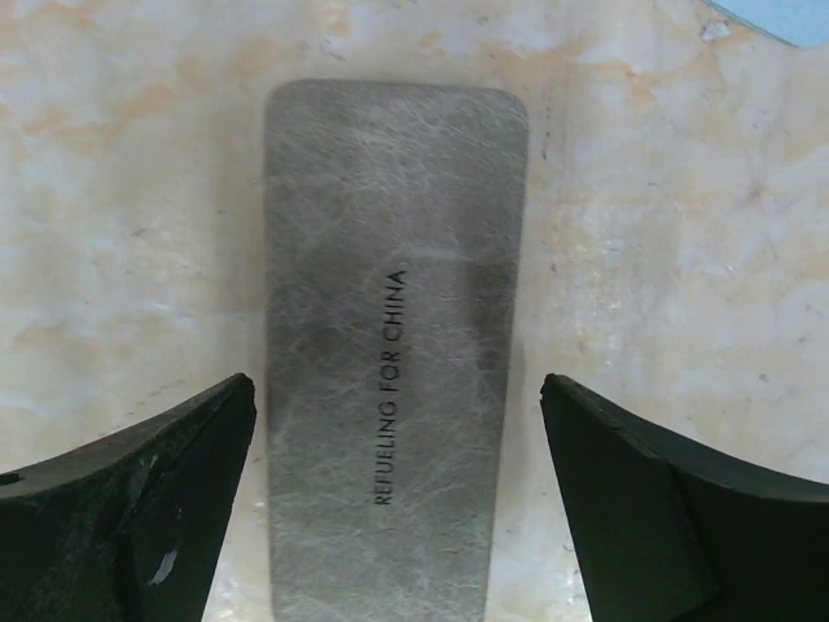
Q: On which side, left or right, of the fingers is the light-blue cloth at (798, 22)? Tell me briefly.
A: Confirmed: right.
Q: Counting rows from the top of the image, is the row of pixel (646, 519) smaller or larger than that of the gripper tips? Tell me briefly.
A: The row number is larger for pixel (646, 519).
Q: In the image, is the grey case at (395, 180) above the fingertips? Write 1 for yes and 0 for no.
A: 1.
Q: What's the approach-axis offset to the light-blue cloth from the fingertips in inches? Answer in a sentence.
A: The light-blue cloth is 3.0 inches ahead.
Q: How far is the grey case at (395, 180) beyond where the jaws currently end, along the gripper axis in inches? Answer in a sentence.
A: The grey case is 1.0 inches ahead.
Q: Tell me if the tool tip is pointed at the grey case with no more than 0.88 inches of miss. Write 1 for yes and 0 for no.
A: 0
